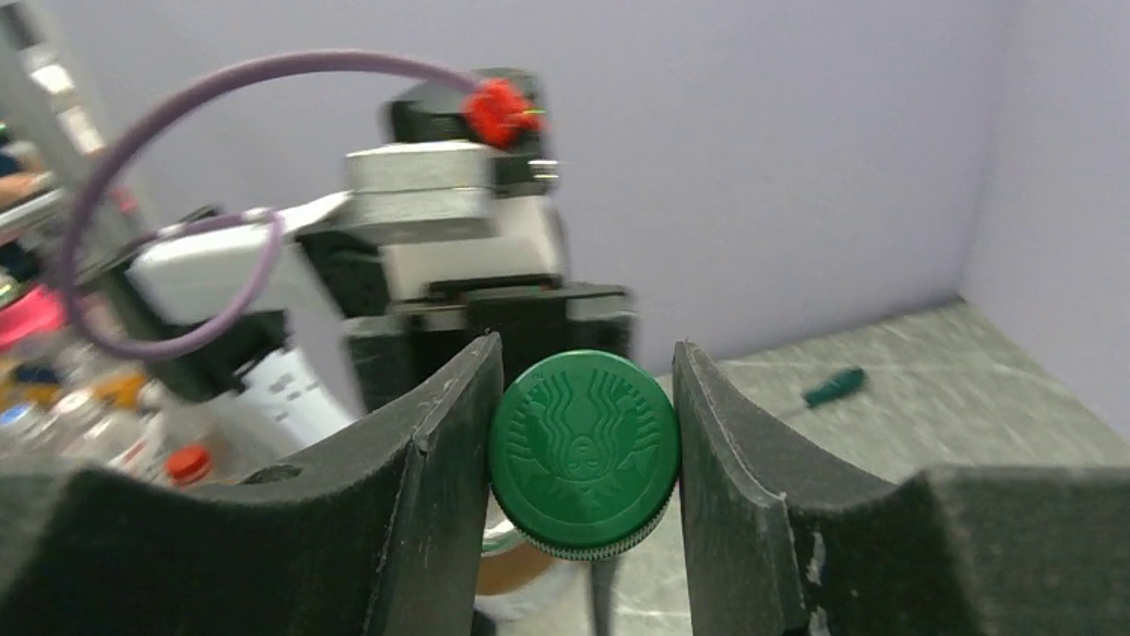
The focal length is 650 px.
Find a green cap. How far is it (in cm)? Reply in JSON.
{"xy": [585, 432], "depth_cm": 13.0}
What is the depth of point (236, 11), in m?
0.608
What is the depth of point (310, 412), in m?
0.524
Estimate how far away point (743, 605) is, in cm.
7.0
